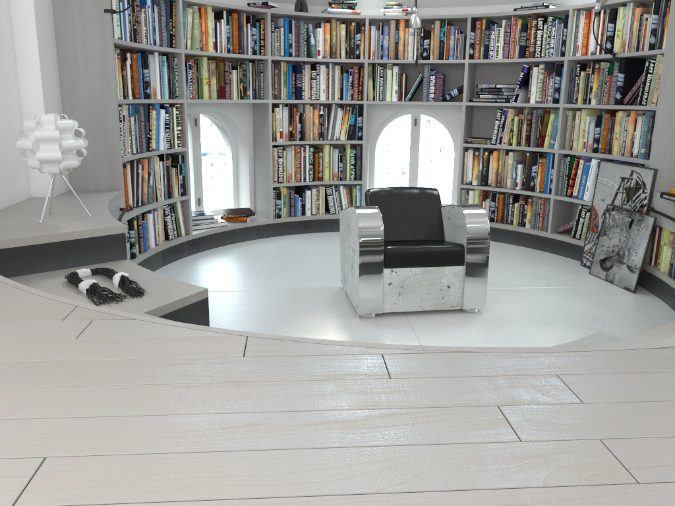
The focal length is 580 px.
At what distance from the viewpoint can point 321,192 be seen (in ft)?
18.8

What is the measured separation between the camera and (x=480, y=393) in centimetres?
128

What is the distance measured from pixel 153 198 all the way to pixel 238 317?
4.88ft

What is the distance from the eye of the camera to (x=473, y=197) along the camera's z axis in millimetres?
5619

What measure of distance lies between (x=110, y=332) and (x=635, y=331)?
3.01 metres

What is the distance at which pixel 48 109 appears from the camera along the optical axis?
139 inches

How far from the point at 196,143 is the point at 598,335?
768 centimetres

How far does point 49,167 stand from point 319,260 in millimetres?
2389

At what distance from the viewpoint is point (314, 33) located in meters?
5.46

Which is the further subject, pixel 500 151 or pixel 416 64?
pixel 416 64

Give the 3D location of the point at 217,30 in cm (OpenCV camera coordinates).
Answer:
(-101, -171, 488)

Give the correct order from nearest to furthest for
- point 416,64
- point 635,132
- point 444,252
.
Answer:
point 444,252, point 635,132, point 416,64

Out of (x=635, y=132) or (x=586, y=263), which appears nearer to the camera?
(x=635, y=132)

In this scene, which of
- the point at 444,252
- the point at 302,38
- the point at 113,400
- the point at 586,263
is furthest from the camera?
the point at 302,38

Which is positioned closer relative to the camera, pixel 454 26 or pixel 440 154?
pixel 454 26

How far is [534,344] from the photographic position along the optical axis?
3.22m

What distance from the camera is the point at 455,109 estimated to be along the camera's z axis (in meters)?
5.81

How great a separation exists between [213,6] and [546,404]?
4.45 m

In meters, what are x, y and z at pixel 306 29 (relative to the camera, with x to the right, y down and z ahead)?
(-0.28, -1.89, 5.36)

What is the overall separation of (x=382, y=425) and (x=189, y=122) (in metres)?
14.0

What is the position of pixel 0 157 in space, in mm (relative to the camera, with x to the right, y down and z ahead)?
(-1849, -426, 3203)

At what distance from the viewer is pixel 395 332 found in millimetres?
3369

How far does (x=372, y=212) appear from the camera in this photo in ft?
11.6
